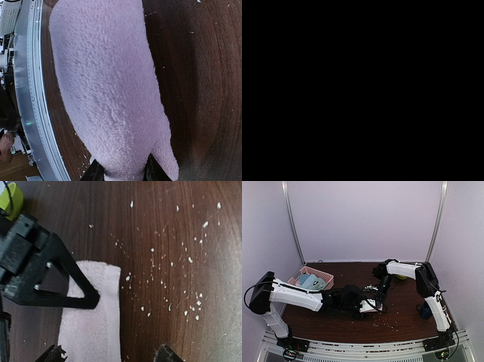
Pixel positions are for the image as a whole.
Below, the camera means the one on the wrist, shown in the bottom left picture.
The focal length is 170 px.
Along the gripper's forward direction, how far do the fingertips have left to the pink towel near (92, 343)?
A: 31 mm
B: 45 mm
B
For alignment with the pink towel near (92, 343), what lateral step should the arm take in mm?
15 mm to the left
